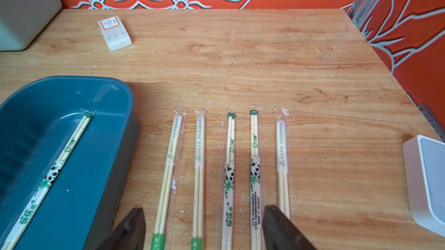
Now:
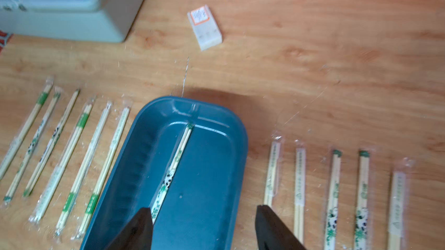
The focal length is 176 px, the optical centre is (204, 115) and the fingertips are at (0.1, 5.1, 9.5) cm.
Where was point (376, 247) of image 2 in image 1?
[270, 189]
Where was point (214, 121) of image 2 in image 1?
[114, 105]
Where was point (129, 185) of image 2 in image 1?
out of view
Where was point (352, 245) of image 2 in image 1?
[249, 193]
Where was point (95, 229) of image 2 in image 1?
out of view
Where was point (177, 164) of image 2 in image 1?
[68, 155]
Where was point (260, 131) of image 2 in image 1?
[164, 110]
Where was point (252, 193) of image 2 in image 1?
[154, 167]
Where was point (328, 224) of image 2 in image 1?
[226, 178]
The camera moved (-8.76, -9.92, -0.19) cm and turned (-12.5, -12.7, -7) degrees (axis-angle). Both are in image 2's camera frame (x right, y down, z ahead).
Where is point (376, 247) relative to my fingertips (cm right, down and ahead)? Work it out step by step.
Match in image 1: (270, 189)
Lens distortion: small
Corrected for the turn = (270, 189) rotated by (12.5, 12.7, 7) degrees = (304, 162)
Disparity in y = 162 - 247 = -85 px
Pixels from centre = 162 - 115 = 47 px
Depth = (focal length * move down - pixels from centre * move ahead) / disparity = (176 * (-9.92) - 47 * (-0.19)) / (-85) = (-1745.92 - (-8.93)) / (-85) = -1736.99 / (-85) = 20.4 cm
Right of the camera: about 20.0 cm
Down from the camera: about 14.3 cm
Offset = (right, down, depth) - fingertips = (20.0, 14.3, 20.4) - (0.1, 5.1, 9.5) = (19.9, 9.2, 10.9) cm
Between the fingers? no
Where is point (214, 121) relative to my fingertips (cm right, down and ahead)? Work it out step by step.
Match in image 1: (114, 105)
Lens distortion: small
Corrected for the turn = (114, 105) rotated by (12.5, 12.7, 7) degrees = (160, 59)
Disparity in y = 59 - 121 = -62 px
Pixels from centre = 59 - 115 = -56 px
Depth = (focal length * move down - pixels from centre * move ahead) / disparity = (176 * (-9.92) - (-56) * (-0.19)) / (-62) = (-1745.92 - 10.64) / (-62) = -1756.56 / (-62) = 28.3 cm
Right of the camera = (x - centre x) * depth / focal length = (214 - 204) * 28.3 / 176 = 1.6 cm
Down from the camera = (y - centre y) * depth / focal length = (121 - 115) * 28.3 / 176 = 1.0 cm
Offset = (right, down, depth) - fingertips = (1.6, 1.0, 28.3) - (0.1, 5.1, 9.5) = (1.5, -4.1, 18.8) cm
Between the fingers? no
